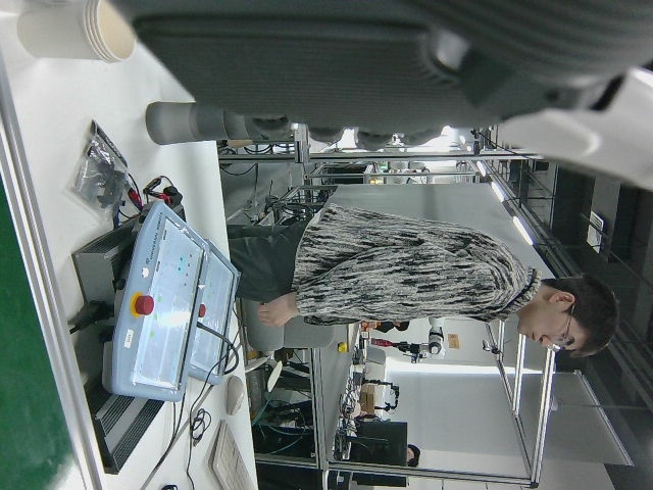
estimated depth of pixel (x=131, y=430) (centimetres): 74.7
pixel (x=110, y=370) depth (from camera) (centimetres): 68.4
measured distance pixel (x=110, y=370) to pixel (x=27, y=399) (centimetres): 40.6
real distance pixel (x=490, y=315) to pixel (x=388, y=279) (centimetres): 31.0
